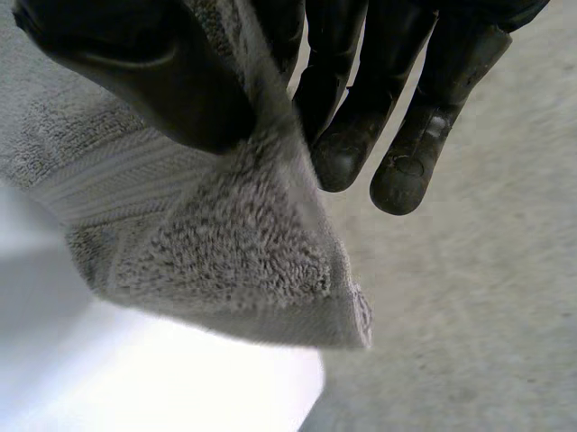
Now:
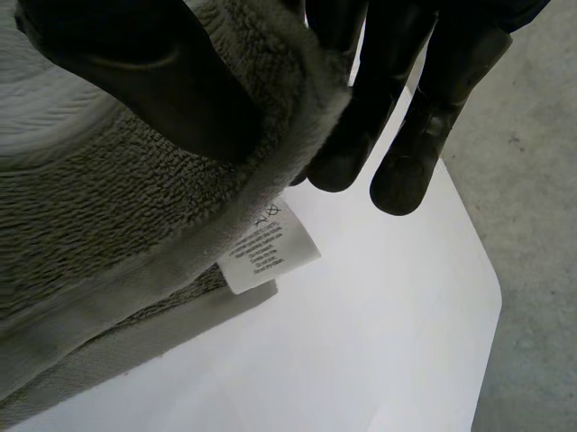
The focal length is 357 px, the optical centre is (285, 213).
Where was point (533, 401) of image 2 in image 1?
out of view
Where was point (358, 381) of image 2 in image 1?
out of view
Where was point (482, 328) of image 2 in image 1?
[295, 410]
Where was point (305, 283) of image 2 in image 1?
[141, 371]
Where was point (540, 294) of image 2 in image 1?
[351, 385]
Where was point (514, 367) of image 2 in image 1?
out of view
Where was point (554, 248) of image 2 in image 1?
[361, 350]
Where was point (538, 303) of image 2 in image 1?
[349, 392]
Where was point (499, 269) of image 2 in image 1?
[326, 362]
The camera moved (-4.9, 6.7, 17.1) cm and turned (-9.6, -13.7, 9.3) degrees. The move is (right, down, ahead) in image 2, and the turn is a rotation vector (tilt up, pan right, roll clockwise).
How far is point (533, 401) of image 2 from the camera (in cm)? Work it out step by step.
Match in image 1: out of view, so can't triangulate
Depth ≈ 64.2 cm
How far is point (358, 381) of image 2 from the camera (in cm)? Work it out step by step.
Match in image 1: out of view, so can't triangulate
Depth ≈ 26.5 cm
